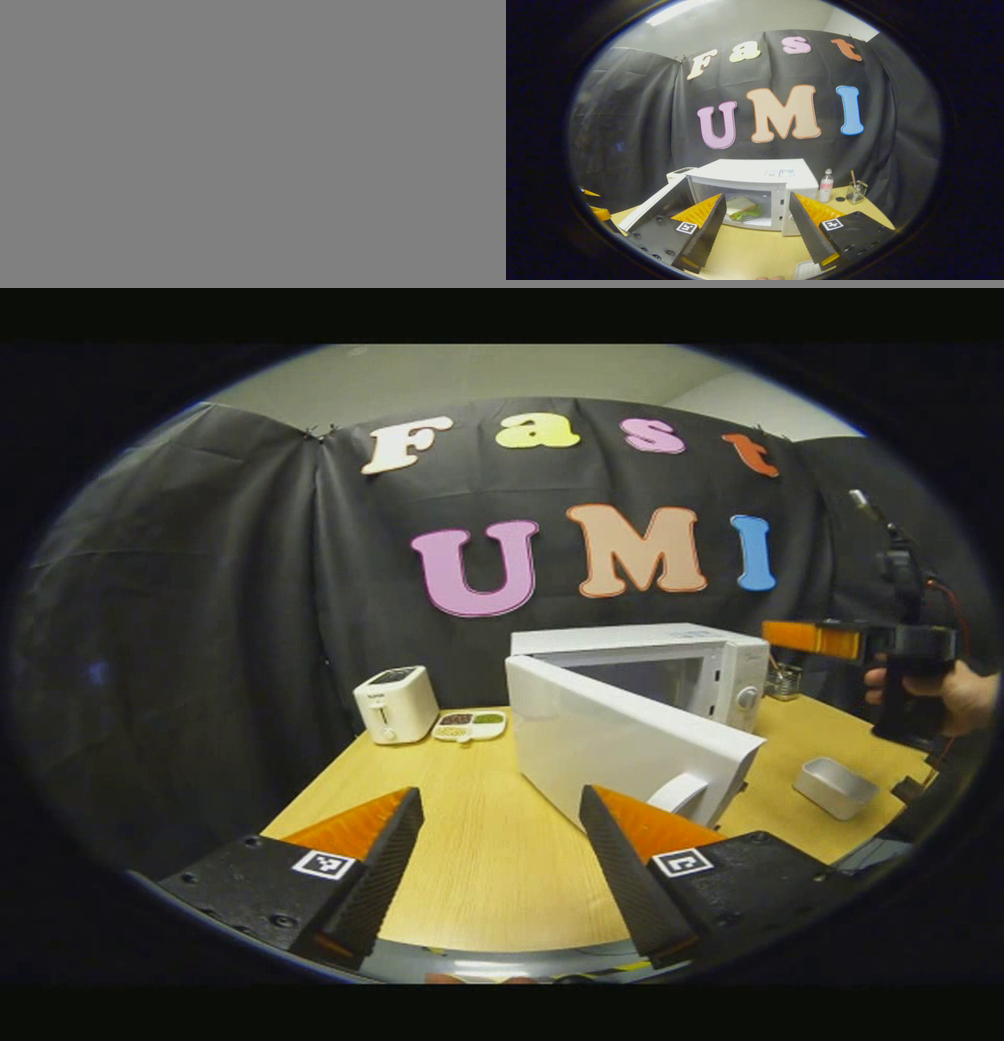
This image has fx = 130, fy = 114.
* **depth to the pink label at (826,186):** 47.3 cm
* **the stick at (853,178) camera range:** 46.1 cm
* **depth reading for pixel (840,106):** 52.2 cm
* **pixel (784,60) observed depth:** 56.6 cm
